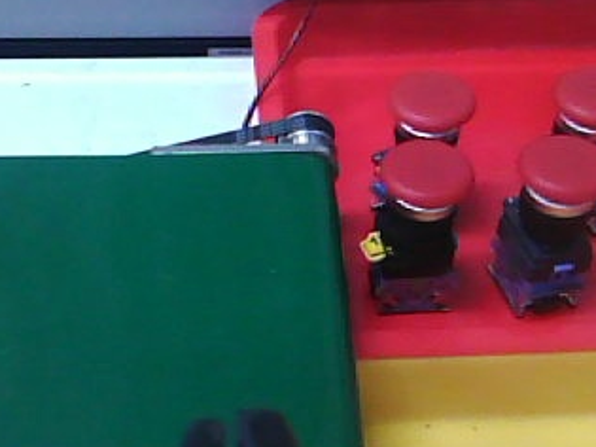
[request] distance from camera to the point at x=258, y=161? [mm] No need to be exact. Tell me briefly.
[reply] Looks like 395 millimetres.
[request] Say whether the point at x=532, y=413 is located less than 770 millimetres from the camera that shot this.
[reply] Yes.
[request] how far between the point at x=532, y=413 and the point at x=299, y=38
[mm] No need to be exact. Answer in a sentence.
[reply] That's roughly 247 millimetres.
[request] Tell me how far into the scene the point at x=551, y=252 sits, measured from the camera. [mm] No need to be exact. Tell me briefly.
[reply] Maybe 400 millimetres.
